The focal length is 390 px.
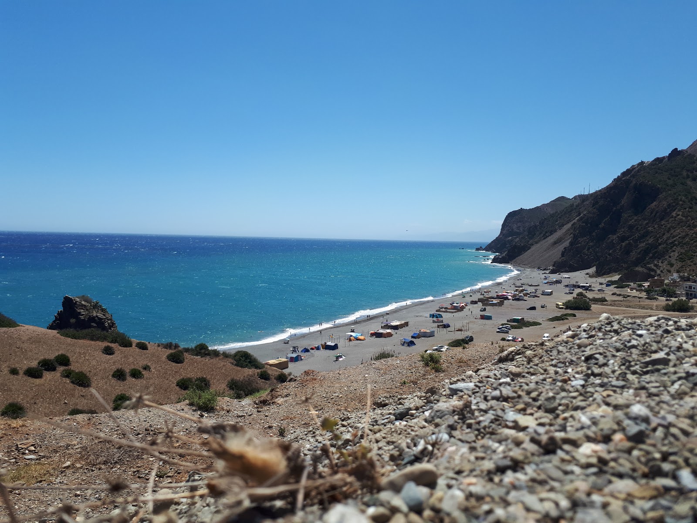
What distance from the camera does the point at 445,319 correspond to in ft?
176

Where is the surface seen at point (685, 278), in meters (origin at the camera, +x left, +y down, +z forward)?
(-52.06, 2.66, 60.81)

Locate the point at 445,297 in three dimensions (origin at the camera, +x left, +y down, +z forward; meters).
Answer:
(-18.96, 6.91, 76.75)

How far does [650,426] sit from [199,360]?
2592 centimetres

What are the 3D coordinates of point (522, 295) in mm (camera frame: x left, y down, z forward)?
(-30188, 5917, 68188)

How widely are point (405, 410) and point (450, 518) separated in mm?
4122

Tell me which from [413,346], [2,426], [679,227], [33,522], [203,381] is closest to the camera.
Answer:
[33,522]

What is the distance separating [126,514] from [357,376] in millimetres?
11101

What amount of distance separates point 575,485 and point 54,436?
12.4 m

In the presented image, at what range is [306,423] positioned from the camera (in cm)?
1017

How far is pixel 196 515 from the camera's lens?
15.4 feet

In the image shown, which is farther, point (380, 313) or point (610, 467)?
point (380, 313)

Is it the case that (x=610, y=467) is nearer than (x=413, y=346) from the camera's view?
Yes

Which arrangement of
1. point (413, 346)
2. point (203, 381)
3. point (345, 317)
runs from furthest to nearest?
point (345, 317) → point (413, 346) → point (203, 381)

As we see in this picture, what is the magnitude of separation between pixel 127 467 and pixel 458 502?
868cm

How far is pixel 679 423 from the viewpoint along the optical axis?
349 centimetres

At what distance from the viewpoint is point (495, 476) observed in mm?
3309

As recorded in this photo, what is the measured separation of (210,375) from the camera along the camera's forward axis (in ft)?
75.9

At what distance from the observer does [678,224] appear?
7744 cm

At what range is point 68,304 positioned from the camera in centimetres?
3653

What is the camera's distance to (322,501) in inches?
134

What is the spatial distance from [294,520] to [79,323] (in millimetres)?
40873

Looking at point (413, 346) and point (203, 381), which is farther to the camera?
point (413, 346)
